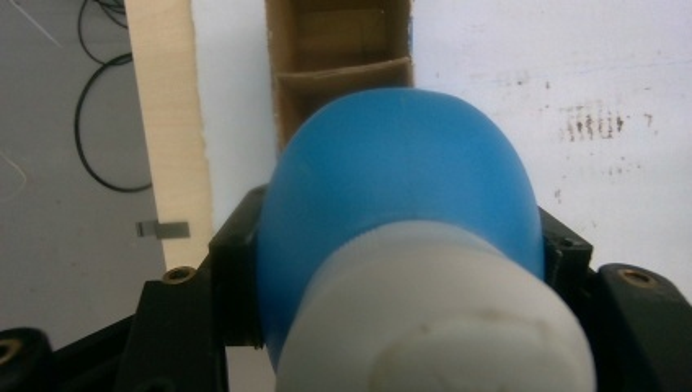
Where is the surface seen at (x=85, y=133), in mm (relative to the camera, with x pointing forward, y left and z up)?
(1125, 835, 202)

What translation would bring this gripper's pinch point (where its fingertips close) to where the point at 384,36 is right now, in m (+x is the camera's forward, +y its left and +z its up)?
(0.271, -0.032, 0.181)

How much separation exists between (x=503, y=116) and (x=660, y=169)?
7.62 inches

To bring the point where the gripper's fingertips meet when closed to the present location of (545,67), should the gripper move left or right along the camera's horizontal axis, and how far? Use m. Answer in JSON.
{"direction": "right", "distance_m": 0.215}

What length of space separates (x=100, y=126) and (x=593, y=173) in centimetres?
130.2

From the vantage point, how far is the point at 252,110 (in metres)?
0.423

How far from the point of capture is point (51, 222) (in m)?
1.165

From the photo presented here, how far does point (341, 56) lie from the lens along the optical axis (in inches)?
15.49

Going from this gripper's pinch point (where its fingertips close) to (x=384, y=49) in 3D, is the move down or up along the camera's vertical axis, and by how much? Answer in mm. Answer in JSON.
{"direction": "up", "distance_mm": 168}

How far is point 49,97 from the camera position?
111.3cm

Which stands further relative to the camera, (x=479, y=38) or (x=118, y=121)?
(x=118, y=121)

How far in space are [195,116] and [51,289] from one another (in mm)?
1199

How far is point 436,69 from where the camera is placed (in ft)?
1.314

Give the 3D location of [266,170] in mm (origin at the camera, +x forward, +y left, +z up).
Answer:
(435, 98, 32)

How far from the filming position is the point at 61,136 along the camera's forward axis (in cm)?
112.8

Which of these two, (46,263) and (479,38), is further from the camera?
(46,263)

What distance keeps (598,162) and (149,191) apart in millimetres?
1185

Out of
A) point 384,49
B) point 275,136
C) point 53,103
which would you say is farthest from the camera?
point 53,103

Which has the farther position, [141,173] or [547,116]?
[141,173]

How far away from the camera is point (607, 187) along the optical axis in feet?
1.356

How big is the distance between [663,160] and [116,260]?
4.587ft

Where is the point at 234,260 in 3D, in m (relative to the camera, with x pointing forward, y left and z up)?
(0.087, 0.028, -0.016)

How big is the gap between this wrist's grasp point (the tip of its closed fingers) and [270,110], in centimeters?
34.2

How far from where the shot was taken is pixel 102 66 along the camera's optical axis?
109.7 centimetres

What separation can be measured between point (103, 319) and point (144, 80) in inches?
44.58

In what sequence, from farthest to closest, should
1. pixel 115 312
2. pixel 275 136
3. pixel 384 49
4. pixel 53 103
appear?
1. pixel 115 312
2. pixel 53 103
3. pixel 275 136
4. pixel 384 49

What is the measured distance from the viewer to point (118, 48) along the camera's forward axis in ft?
3.570
